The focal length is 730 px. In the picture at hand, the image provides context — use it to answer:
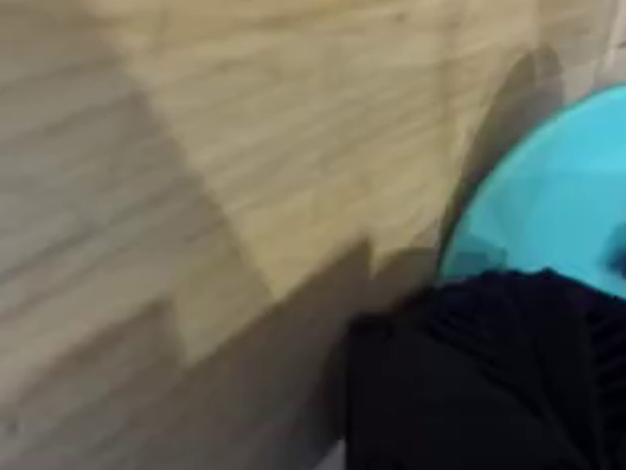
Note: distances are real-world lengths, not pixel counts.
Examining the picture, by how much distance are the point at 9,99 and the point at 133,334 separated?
0.039m

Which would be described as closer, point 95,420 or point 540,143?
point 95,420

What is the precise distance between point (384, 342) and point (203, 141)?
77 mm

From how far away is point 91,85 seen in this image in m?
0.083

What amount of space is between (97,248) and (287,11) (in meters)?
0.045

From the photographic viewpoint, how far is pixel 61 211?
8.5 cm

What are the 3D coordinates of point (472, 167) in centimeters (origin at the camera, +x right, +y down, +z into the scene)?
(3.9, -1.6, 17.7)

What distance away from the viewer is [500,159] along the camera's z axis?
0.183 m

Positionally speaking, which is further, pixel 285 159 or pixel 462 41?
pixel 462 41

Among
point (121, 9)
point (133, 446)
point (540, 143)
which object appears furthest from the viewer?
point (540, 143)

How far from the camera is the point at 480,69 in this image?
0.180 m

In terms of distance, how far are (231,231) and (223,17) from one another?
33mm

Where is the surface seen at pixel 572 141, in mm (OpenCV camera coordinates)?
(67, -24, 188)

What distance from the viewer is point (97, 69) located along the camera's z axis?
83 millimetres

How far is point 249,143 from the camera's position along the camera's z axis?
0.111 metres

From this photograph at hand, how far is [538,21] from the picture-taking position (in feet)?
0.673

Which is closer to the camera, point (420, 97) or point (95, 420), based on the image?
point (95, 420)

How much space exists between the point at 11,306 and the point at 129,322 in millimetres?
20

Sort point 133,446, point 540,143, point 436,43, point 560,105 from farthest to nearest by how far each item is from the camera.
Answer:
point 560,105 > point 540,143 > point 436,43 > point 133,446

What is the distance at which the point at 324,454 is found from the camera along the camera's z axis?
0.547 ft

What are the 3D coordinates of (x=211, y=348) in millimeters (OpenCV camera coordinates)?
(-16, 18, 118)

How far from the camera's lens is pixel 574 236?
20.1cm
